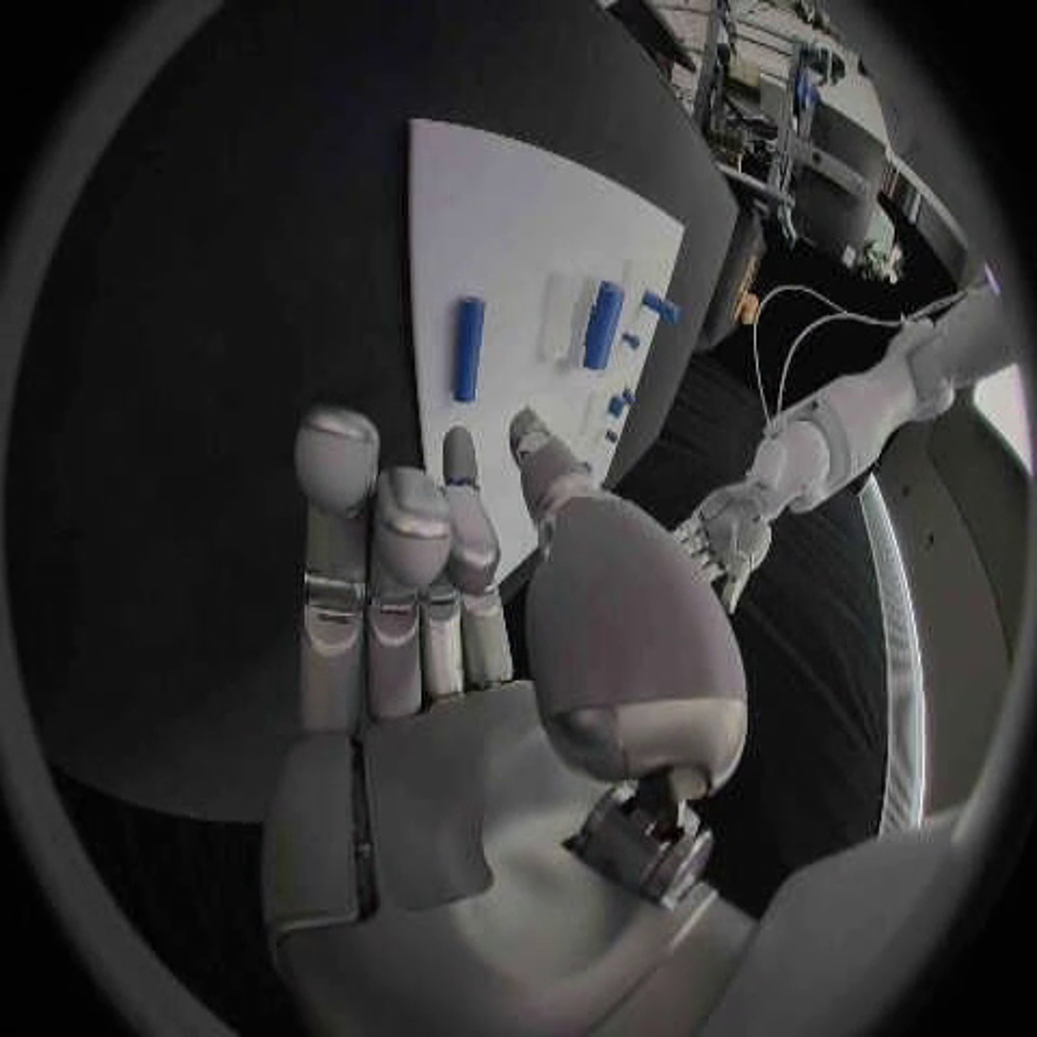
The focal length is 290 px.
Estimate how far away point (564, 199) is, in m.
0.142
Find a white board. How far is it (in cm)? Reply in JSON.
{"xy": [519, 227], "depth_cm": 13.6}
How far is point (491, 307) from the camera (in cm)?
15.7
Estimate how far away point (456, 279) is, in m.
0.131
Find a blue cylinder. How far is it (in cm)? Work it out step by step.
Pixel: (605, 312)
Edge pixels: (591, 369), (613, 283)
Size in pixels = sqrt((613 - 591)^2 + (369 - 283)^2) = 89 px
True size ≈ 6.1 cm
Distance = focal length * true size / size in pixels = 290 * 6.1 / 89 = 19.9 cm
